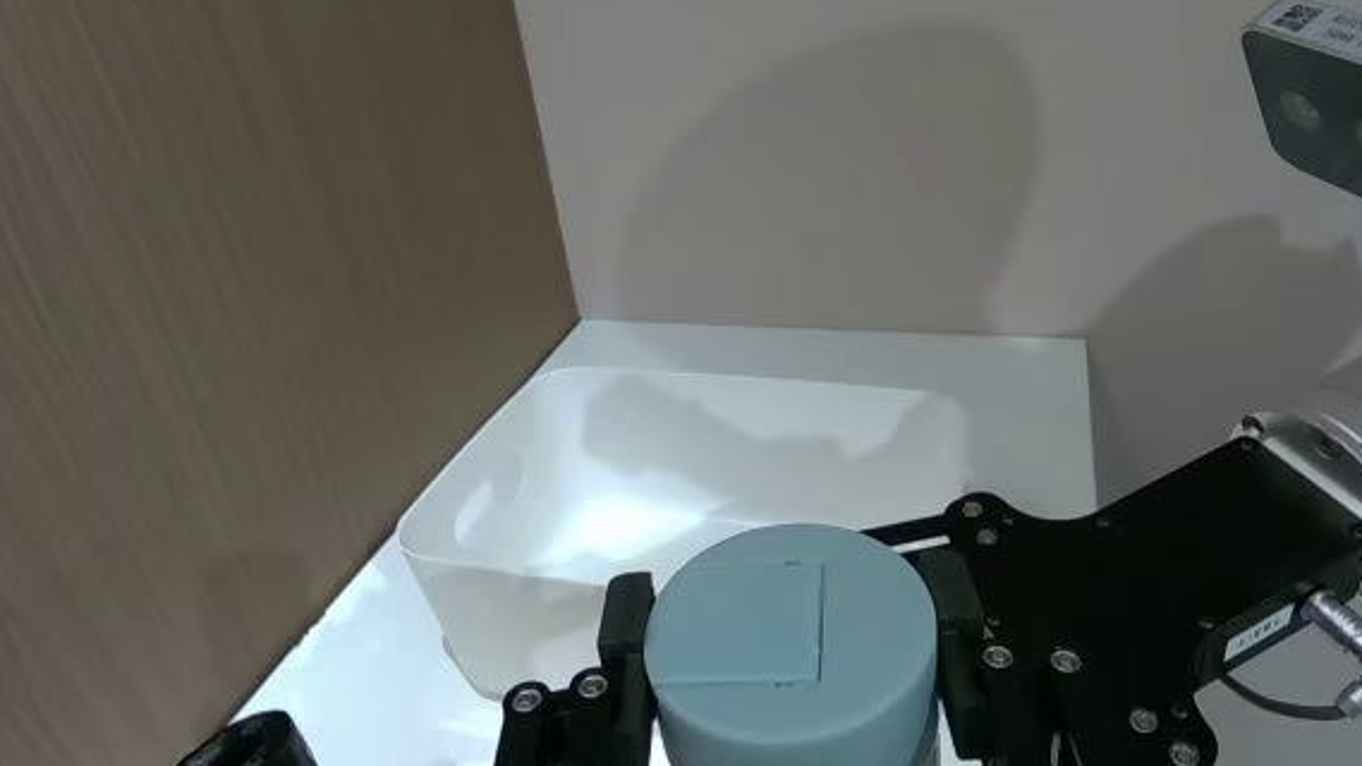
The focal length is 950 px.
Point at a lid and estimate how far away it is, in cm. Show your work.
Location: (793, 645)
Opposite edges: (648, 674), (934, 657)
Apparent size = √((934 − 648)² + (674 − 657)²) = 287 px
Actual size ≈ 5.1 cm
Depth = focal length × actual size ÷ apparent size = 950 × 5.1 ÷ 287 = 16.9 cm
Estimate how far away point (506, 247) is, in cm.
83.7
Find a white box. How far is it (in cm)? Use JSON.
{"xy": [700, 501], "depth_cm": 67.6}
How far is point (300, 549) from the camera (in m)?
0.614
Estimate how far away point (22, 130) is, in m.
0.433
